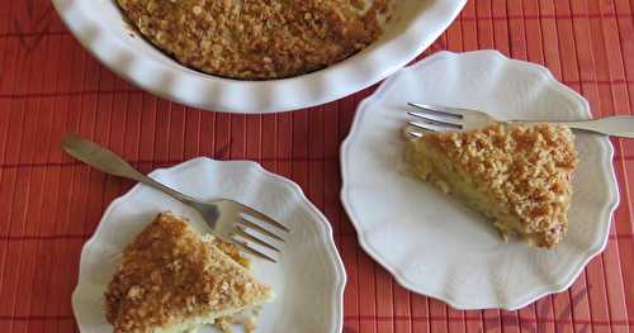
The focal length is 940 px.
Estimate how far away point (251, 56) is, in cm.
59.2
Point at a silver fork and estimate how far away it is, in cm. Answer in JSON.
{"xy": [212, 213], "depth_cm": 60.6}
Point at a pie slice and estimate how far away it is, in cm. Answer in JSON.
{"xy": [505, 175], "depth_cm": 60.5}
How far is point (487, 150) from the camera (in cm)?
60.8
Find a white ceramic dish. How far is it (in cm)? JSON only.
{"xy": [448, 226], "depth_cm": 61.1}
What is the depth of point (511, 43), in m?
0.666
